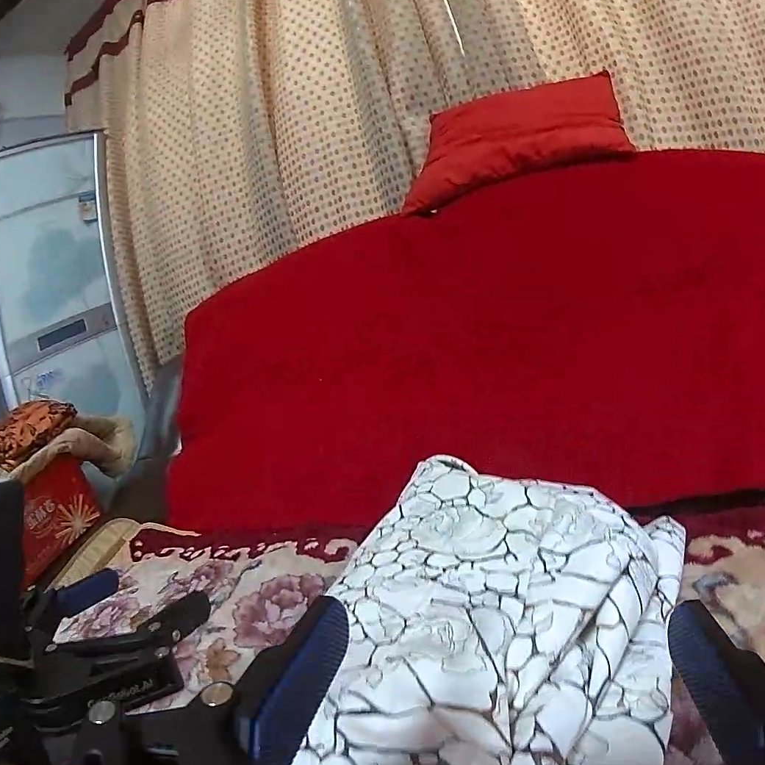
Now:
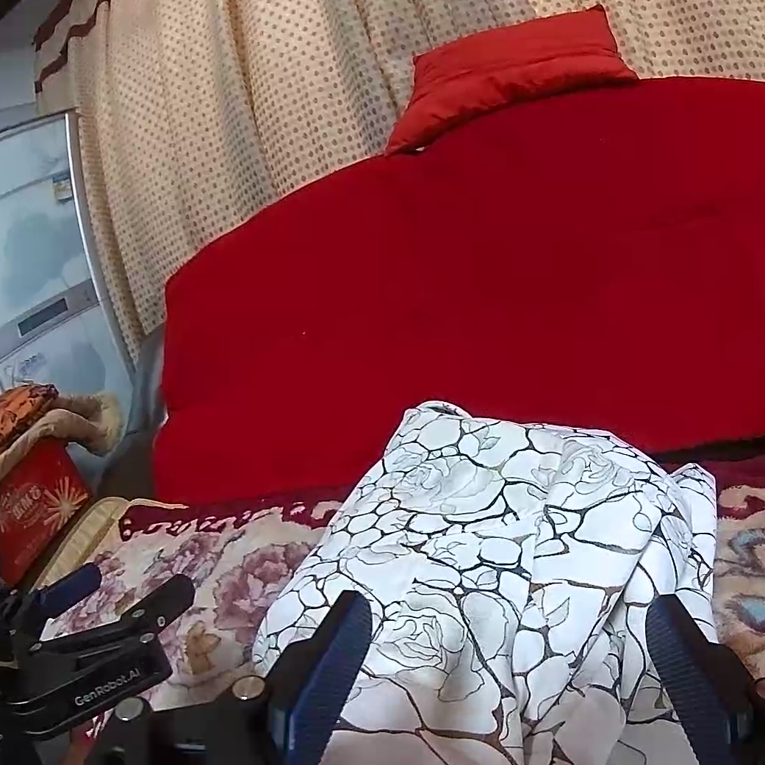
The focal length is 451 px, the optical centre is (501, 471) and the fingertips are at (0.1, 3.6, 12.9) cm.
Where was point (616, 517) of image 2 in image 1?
[593, 557]
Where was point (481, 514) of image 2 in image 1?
[487, 555]
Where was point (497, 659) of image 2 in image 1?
[495, 655]
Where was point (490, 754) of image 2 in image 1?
[485, 727]
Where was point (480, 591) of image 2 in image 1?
[486, 607]
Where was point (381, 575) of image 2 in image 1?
[402, 597]
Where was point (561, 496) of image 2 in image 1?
[551, 542]
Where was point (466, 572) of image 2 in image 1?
[474, 595]
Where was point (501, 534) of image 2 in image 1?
[503, 569]
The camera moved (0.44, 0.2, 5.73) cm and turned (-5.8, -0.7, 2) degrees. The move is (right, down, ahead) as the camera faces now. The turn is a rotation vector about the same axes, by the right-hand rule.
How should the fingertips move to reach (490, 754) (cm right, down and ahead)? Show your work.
Match in image 1: (485, 727)
Lens distortion: large, but it has little effect on this depth
Without the rotation = (485, 727) rotated by (5.8, 0.7, -2) degrees = (499, 670)
Parallax in y = 670 - 754 = -84 px
Pixels from centre = 670 - 471 = 199 px
Depth = (focal length * move down - pixels from centre * move ahead) / parallax = (451 * 0.2 - 199 * 5.73) / (-84) = (90.2 - 1140.27) / (-84) = -1050.07 / (-84) = 12.5 cm
Right of the camera: about -0.3 cm
Down from the camera: about 9.1 cm
From the fingertips = (right, down, depth) - fingertips = (-0.3, 9.1, 12.5) - (0.1, 3.6, 12.9) = (-0.4, 5.5, -0.4) cm
Between the fingers? no
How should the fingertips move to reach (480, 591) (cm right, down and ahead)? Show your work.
Match in image 1: (486, 607)
Lens distortion: too large to triangulate
Depth: about 18.6 cm
Right of the camera: about -0.9 cm
Down from the camera: about 5.1 cm
From the fingertips = (right, down, depth) - fingertips = (-0.9, 5.1, 18.6) - (0.1, 3.6, 12.9) = (-1.0, 1.5, 5.7) cm
Between the fingers? no
